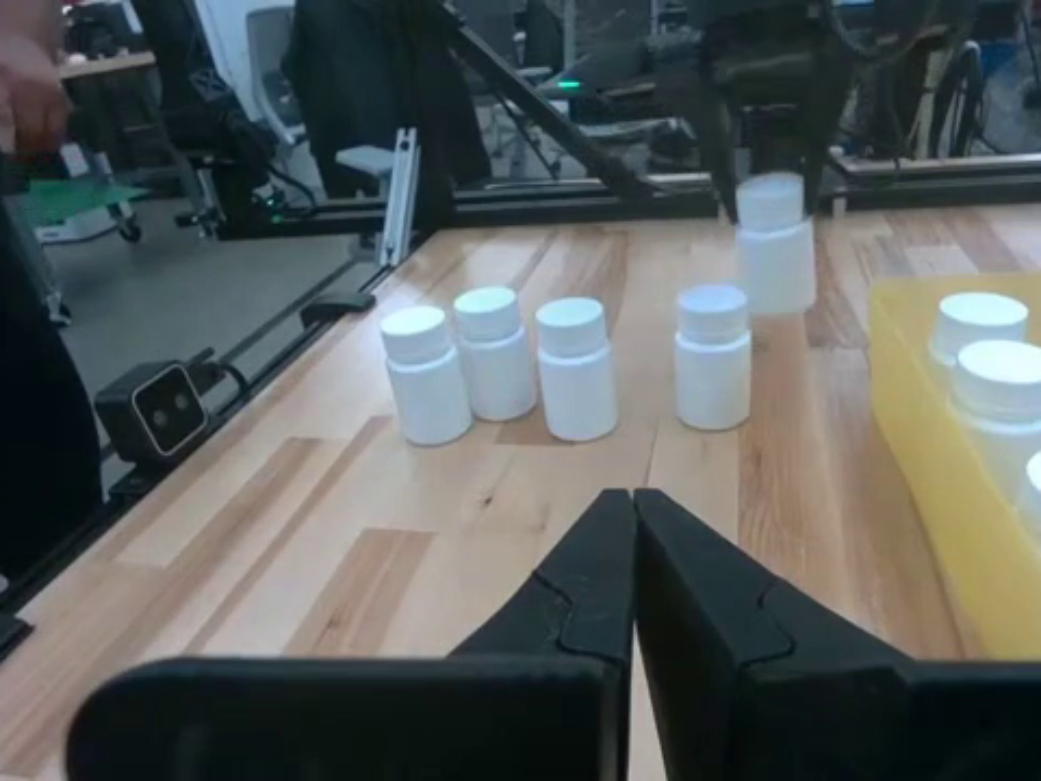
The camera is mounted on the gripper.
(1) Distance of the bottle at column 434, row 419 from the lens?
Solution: 39.2 cm
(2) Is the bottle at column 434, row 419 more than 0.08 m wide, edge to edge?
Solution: no
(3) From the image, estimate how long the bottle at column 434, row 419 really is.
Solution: 7.6 cm
